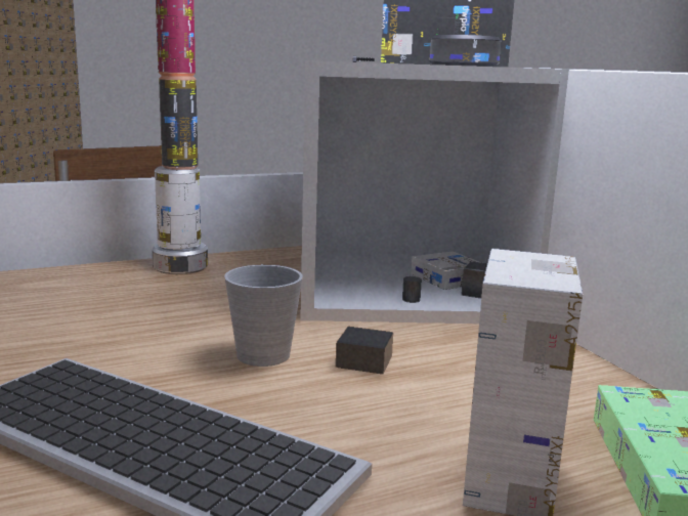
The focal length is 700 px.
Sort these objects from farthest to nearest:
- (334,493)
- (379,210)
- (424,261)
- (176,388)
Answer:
(379,210), (424,261), (176,388), (334,493)

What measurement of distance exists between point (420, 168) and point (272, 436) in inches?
25.01

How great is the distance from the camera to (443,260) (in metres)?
1.012

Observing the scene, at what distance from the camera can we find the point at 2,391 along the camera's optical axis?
635 mm

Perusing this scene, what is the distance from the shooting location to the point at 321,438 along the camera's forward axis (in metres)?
0.608

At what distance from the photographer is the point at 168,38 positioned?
0.969 metres

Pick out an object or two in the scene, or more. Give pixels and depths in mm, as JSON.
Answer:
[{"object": "can", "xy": [178, 122], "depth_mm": 1000}, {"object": "cap", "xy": [412, 289], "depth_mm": 908}]

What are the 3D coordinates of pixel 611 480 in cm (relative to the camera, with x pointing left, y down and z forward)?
(-21.6, 17.9, 56.2)

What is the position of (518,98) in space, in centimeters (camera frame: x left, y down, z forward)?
(-24.5, -22.3, 97.8)

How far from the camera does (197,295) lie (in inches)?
37.93

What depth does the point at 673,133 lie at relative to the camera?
26.85 inches

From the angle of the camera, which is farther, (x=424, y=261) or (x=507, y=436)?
(x=424, y=261)

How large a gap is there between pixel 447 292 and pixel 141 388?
1.514 ft

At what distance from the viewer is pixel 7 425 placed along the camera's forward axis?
0.583m

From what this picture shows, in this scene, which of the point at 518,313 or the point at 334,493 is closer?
the point at 518,313

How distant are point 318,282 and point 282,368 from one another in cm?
25.7

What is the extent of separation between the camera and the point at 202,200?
3.925 feet

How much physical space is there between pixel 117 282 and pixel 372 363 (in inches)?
17.97
